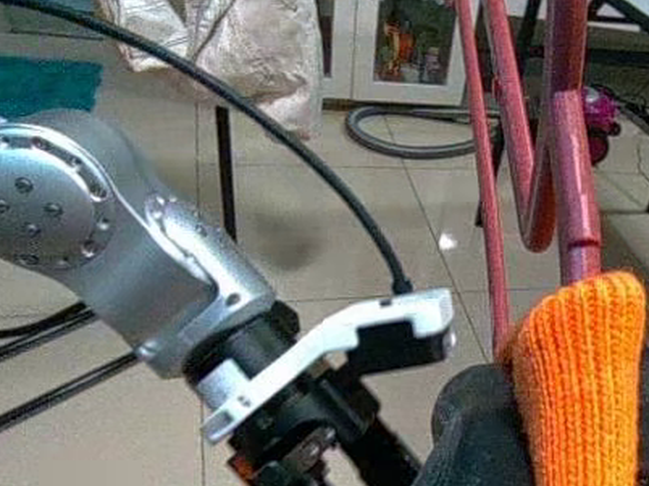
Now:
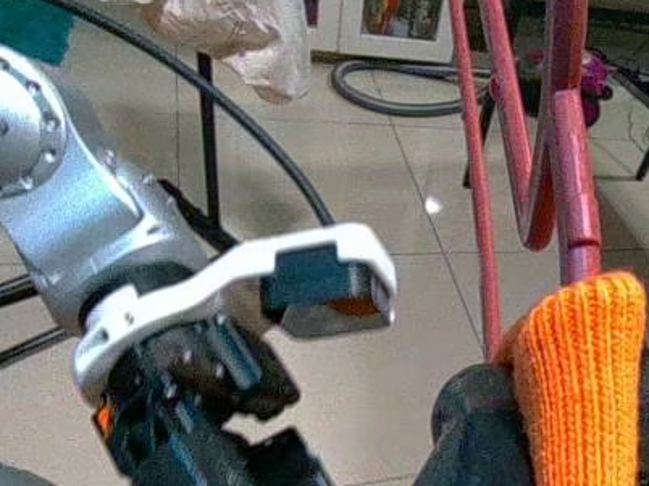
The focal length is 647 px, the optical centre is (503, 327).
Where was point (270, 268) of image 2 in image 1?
moved
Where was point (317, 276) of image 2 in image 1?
moved
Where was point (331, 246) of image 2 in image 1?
moved
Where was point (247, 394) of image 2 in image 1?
moved
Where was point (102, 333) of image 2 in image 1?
moved
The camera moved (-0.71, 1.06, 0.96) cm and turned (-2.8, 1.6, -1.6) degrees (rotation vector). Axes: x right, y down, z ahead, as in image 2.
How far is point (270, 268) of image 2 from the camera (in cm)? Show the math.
Match in image 1: it moved, so can't triangulate
Depth by eye ≈ 21.7 cm
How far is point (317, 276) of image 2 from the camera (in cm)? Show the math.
Match in image 1: it moved, so can't triangulate
Depth by eye ≈ 21.7 cm
